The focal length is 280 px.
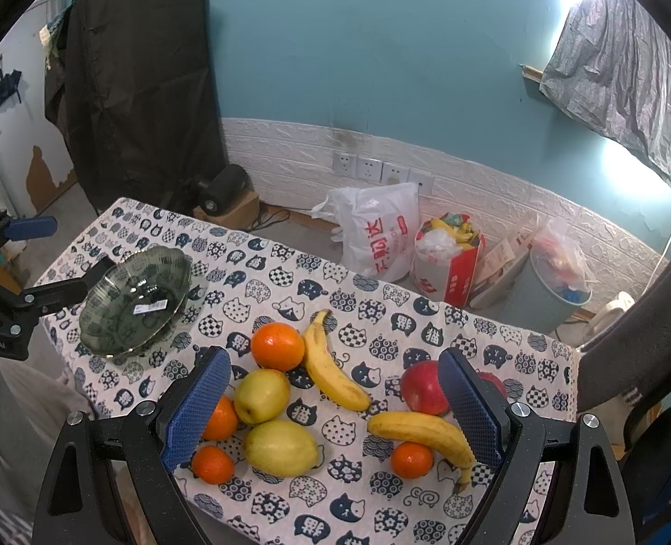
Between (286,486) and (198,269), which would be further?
(198,269)

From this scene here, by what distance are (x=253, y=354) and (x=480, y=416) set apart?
29.8 centimetres

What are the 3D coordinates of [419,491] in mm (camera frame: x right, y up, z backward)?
(101, -261, -249)

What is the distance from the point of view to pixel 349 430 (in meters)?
0.310

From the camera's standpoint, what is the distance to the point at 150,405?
0.230 feet

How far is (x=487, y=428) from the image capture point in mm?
67

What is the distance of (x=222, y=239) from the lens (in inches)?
19.82

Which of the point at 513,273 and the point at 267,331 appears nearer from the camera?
the point at 267,331

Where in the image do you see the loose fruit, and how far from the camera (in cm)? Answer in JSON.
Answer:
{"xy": [274, 446], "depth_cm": 23.7}

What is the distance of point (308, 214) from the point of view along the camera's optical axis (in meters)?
1.108

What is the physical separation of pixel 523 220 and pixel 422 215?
0.332 metres

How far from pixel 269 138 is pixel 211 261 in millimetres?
655

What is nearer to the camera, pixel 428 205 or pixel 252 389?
pixel 252 389

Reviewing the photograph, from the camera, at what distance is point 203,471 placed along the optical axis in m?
0.217

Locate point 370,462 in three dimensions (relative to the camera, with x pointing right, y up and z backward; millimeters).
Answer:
(43, -229, -281)

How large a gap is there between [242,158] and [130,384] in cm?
97.8

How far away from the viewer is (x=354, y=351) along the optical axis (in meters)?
0.383

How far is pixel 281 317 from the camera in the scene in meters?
0.408
